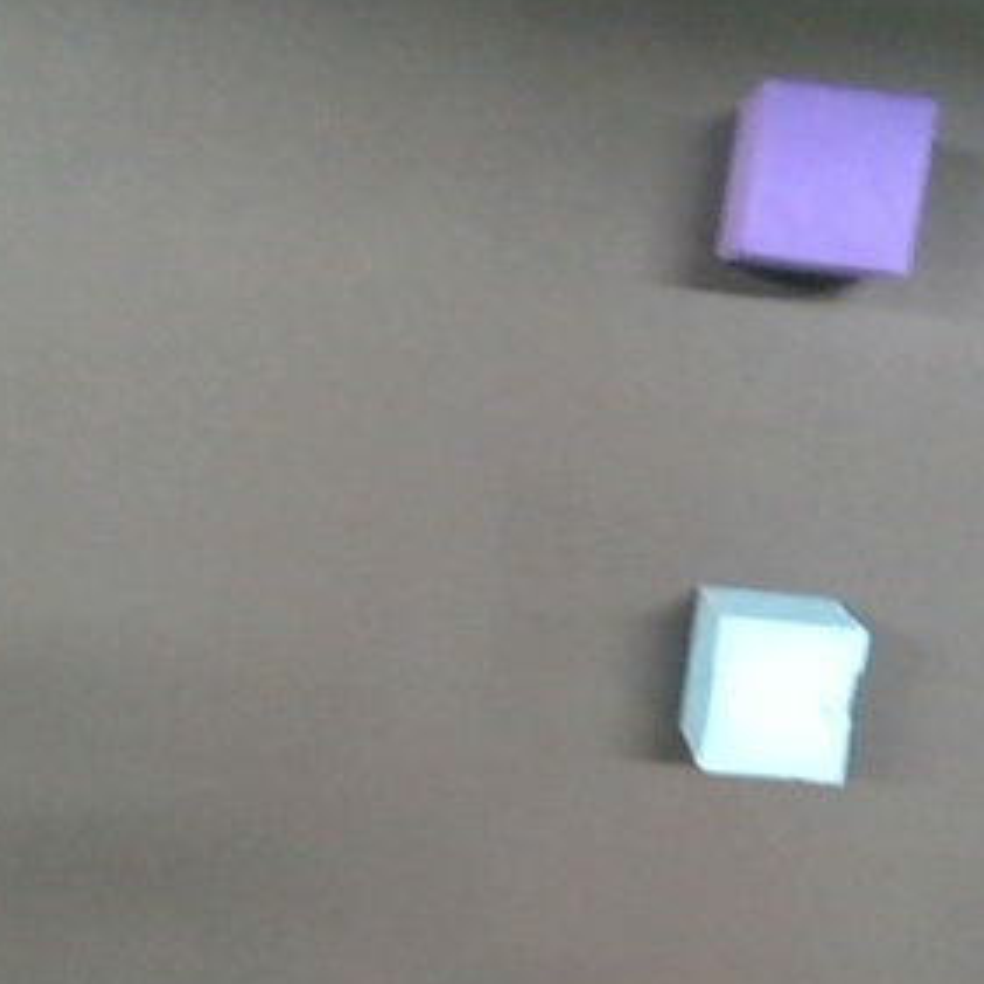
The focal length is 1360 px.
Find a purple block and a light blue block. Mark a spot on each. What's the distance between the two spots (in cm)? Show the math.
Purple block: at (828, 162), depth: about 47.9 cm
Light blue block: at (775, 663), depth: about 51.6 cm
Gap across the image: about 17.8 cm
Depth gap = 51.6 - 47.9 = 3.7 cm
Distance = sqrt(gap across the image^2 + depth gap^2) = sqrt(17.8^2 + 3.7^2) = 18.2 cm
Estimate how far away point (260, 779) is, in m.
0.597
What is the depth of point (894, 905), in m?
0.605
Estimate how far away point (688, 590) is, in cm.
57.5
